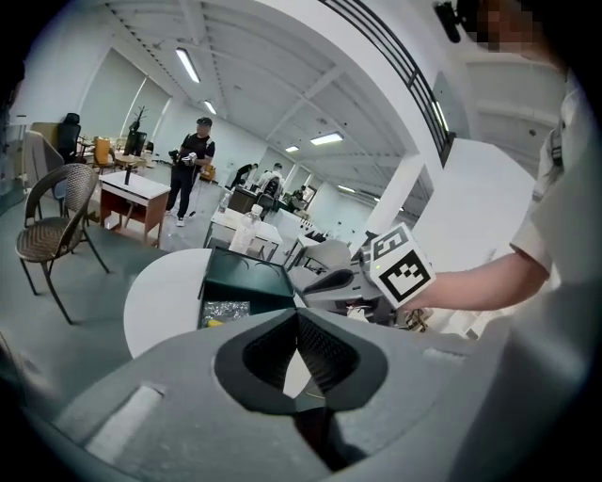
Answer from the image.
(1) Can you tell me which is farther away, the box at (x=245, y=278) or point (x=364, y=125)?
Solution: point (x=364, y=125)
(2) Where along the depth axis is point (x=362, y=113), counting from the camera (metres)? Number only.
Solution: 1.66
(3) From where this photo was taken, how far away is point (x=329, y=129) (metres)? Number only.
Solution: 2.72
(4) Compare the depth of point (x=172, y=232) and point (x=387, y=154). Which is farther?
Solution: point (x=387, y=154)
